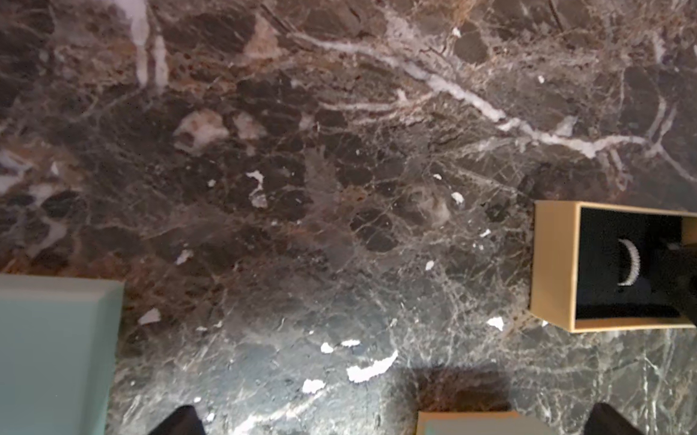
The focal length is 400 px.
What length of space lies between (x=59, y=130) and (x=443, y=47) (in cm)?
13.7

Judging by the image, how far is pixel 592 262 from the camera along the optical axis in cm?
17.0

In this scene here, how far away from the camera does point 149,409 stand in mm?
141

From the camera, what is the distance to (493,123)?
0.558 ft

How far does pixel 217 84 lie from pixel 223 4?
0.086 feet

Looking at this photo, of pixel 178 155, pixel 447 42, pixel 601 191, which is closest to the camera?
pixel 178 155

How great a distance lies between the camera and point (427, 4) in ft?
0.525

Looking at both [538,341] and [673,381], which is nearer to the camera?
[538,341]

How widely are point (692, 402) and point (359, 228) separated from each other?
0.211 m

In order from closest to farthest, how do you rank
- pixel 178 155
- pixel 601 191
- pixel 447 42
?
pixel 178 155
pixel 447 42
pixel 601 191

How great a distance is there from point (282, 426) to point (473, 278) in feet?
0.299

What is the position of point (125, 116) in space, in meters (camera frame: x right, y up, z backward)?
(-0.070, 0.031, -0.136)

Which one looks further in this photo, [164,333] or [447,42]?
[447,42]

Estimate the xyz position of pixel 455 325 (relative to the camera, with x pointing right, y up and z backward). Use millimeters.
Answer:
(45, -42, -169)

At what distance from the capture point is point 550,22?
0.576 feet

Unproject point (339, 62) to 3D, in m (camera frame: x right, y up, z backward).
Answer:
(-0.003, 0.055, -0.152)

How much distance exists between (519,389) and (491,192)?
0.275 ft

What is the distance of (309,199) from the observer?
15.1cm

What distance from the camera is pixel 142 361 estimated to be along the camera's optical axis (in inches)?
5.52

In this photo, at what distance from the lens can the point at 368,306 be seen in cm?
15.9

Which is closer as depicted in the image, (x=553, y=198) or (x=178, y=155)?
(x=178, y=155)

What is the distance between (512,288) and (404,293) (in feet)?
0.172

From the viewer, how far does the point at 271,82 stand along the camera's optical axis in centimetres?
14.6
